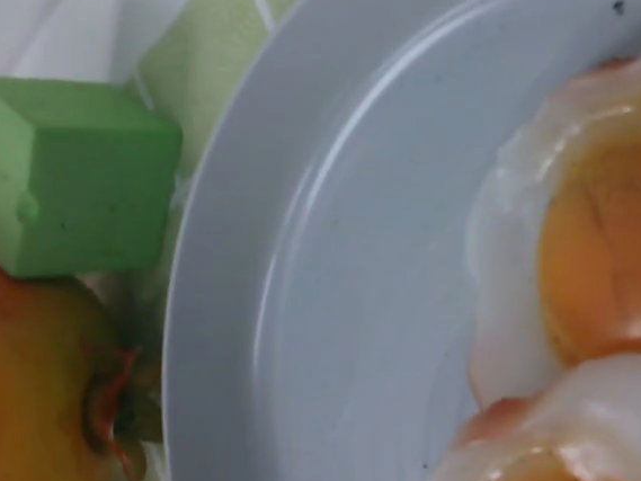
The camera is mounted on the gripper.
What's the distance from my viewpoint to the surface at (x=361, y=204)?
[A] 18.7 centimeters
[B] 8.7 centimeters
A
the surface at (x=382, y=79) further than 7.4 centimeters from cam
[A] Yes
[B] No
A
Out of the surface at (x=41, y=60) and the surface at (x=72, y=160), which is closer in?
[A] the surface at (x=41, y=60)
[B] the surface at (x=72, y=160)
B
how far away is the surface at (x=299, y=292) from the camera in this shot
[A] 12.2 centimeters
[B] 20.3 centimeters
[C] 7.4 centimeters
B
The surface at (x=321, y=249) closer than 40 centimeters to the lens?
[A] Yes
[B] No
A
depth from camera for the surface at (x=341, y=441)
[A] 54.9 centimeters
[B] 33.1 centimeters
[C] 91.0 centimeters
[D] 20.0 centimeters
D
